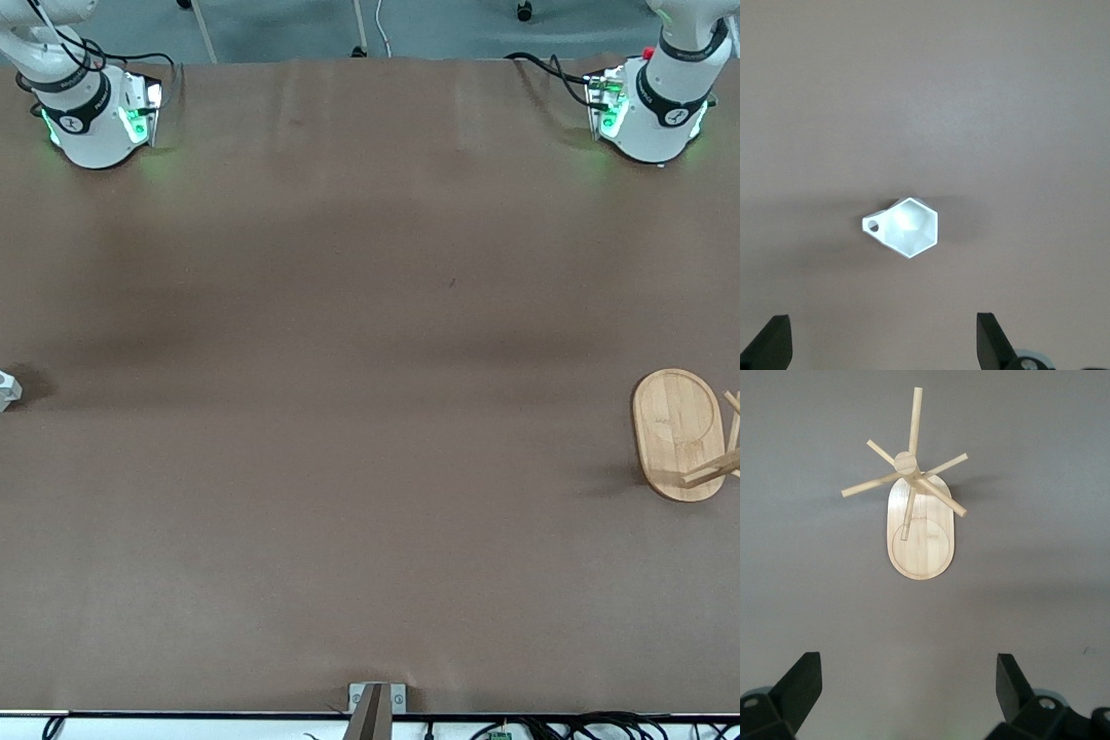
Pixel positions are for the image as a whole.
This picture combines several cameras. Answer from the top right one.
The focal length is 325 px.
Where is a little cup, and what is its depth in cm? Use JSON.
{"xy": [907, 228], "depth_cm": 52.5}
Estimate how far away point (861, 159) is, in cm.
53.9
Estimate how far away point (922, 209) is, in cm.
51.3
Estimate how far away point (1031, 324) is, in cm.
57.6
